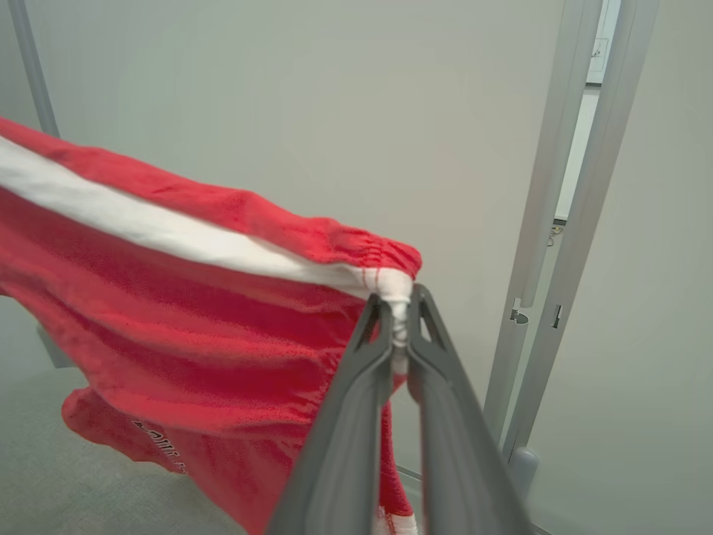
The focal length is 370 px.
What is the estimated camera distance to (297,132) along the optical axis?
550 millimetres

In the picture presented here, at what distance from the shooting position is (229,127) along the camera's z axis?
60.4 cm

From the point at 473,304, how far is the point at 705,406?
0.313m

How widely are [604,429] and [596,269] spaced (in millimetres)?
243

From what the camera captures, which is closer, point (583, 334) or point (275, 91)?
point (583, 334)

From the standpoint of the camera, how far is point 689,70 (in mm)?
321

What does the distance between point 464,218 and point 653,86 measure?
0.241m

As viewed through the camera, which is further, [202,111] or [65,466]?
[202,111]

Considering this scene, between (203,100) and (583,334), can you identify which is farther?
(203,100)

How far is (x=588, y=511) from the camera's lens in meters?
0.546

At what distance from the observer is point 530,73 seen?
1.267 feet

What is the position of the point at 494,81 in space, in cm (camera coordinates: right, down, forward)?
(15.8, -21.3, 40.5)

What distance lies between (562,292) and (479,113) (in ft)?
0.820

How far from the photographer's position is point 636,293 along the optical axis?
16.28 inches

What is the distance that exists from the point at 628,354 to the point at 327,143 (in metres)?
0.495

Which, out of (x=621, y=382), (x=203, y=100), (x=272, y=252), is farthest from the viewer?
(x=203, y=100)

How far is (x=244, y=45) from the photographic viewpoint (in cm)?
53.6

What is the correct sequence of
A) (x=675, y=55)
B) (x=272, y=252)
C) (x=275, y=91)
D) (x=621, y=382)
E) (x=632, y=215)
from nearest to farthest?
1. (x=272, y=252)
2. (x=675, y=55)
3. (x=632, y=215)
4. (x=621, y=382)
5. (x=275, y=91)

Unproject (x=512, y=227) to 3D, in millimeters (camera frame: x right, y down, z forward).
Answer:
(200, -51, 457)

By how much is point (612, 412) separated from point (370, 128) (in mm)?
513

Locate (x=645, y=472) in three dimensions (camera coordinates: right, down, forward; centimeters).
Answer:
(41.1, 29.4, 47.9)

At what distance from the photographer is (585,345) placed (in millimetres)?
464

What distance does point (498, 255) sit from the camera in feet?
1.566
